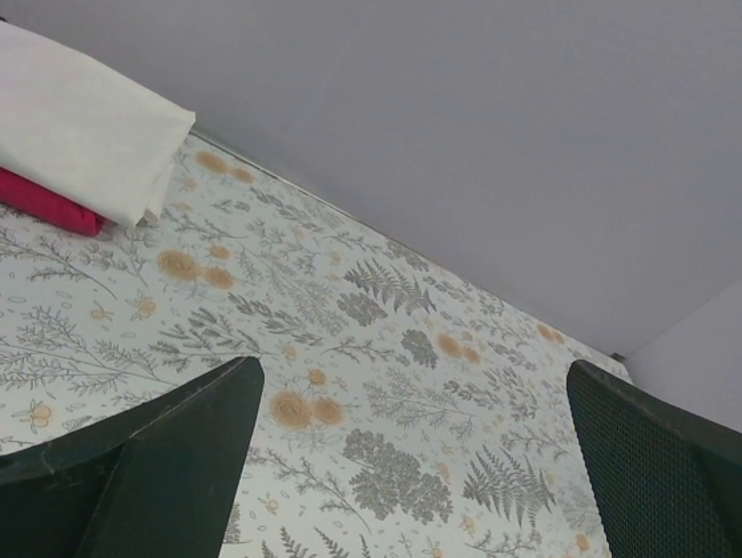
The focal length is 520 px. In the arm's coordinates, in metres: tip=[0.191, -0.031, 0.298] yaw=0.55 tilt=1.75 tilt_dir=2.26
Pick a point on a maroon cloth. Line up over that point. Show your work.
Maroon cloth: pixel (24, 196)
Going straight down, the gripper lands: below the picture
Error right in the picture ≈ -0.211 m
Error up in the picture ≈ 0.287 m
Picture right, in the arm's axes = (cos(yaw), sin(yaw)) = (cos(0.55), sin(0.55)) = (0.853, 0.523)
Picture up, in the arm's axes = (-sin(yaw), cos(yaw)) = (-0.523, 0.853)
Move = error right × picture right + error up × picture up = -0.211 × (0.853, 0.523) + 0.287 × (-0.523, 0.853) = (-0.330, 0.134) m
New position = tip + move = (0.191, -0.031) + (-0.330, 0.134) = (-0.139, 0.103) m
Length of the move = √((-0.330)² + 0.134²) = 0.356 m
Already lined up (within 0.02 m)? 0.356 ≥ 0.02, so no
